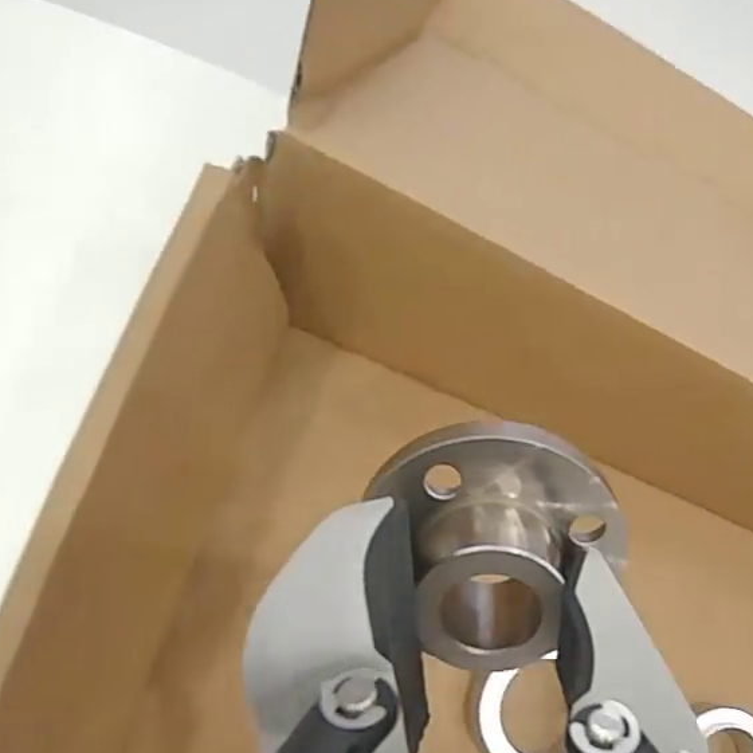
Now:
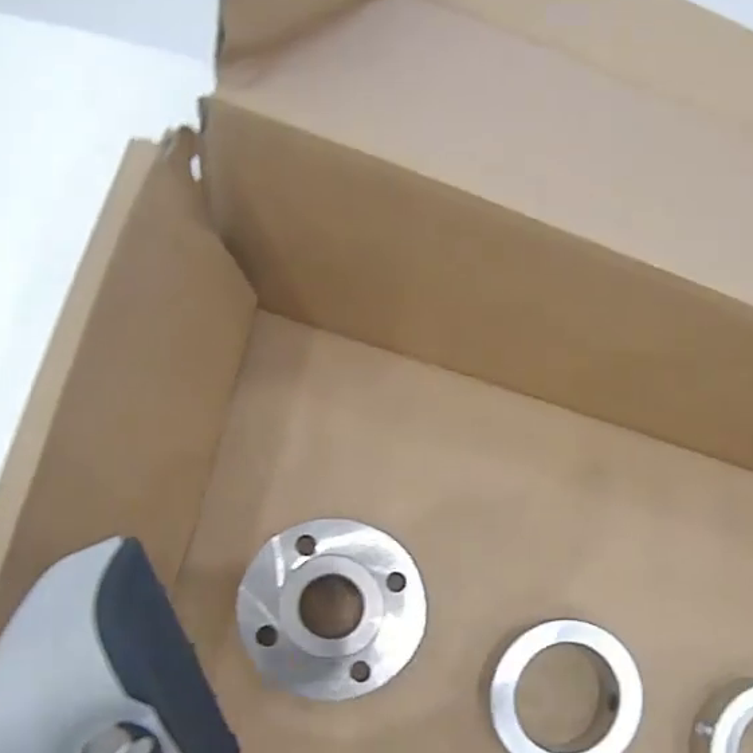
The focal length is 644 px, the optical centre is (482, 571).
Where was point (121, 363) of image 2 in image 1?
[177, 367]
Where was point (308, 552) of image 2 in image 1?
hidden
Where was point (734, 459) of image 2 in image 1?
[705, 504]
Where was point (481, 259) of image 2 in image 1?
[506, 307]
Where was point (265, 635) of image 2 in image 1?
hidden
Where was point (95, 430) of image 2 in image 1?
[149, 428]
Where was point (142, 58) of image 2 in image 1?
[193, 69]
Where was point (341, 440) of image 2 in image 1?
[355, 454]
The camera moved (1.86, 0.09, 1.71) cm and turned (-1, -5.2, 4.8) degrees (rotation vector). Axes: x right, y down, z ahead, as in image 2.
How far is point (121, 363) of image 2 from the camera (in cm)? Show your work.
Match in image 1: (177, 367)
Lens distortion: too large to triangulate
Depth by eye: about 14.9 cm
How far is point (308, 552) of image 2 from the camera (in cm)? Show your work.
Match in image 1: hidden, so can't triangulate
Depth by eye: about 20.3 cm
